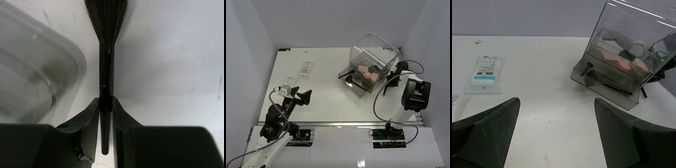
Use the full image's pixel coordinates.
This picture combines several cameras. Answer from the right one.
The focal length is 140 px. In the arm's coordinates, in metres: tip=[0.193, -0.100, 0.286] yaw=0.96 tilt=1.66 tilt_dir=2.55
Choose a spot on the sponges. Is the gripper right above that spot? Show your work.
Sponges: pixel (622, 66)
Spot straight below the gripper: (531, 167)
Offset right in the picture ~ 0.273 m
Offset up in the picture ~ 0.318 m
Picture right, in the arm's axes = (cos(yaw), sin(yaw)) = (cos(0.96), sin(0.96)) = (0.574, 0.819)
Picture up, in the arm's axes = (-sin(yaw), cos(yaw)) = (-0.819, 0.574)
Move = offset right * picture right + offset up * picture up = 0.273 * (0.574, 0.819) + 0.318 * (-0.819, 0.574) = (-0.104, 0.406) m
Goal = tip + move = (0.193, -0.100) + (-0.104, 0.406) = (0.089, 0.306) m
Distance to move = sqrt((-0.104)**2 + 0.406**2) = 0.419 m
Lined up (within 0.02 m)? 0.419 >= 0.02, so no
